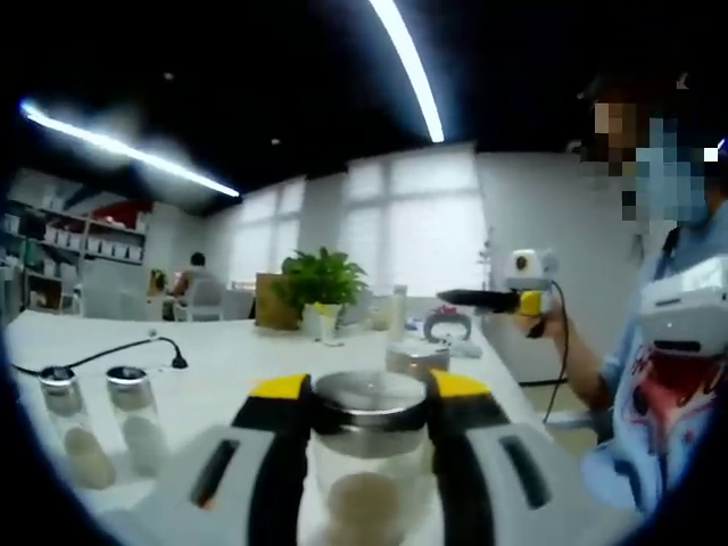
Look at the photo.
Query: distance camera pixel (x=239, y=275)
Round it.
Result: From the lens, pixel (x=239, y=275) is about 367 centimeters away.
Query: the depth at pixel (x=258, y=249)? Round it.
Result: By my estimate, pixel (x=258, y=249) is 355 centimeters from the camera.
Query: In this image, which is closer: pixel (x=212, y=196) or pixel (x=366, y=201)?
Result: Checking pixel (x=212, y=196) against pixel (x=366, y=201), the one with less depth is pixel (x=366, y=201).
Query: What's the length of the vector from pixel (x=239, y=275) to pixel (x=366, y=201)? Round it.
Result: The direct distance between pixel (x=239, y=275) and pixel (x=366, y=201) works out to 255 centimeters.
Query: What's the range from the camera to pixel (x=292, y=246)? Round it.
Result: From the viewpoint of this photo, pixel (x=292, y=246) is 324 centimeters away.
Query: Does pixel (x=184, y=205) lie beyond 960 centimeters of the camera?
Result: Nope
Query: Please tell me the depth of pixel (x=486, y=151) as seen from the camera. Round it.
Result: The depth of pixel (x=486, y=151) is 234 centimeters.
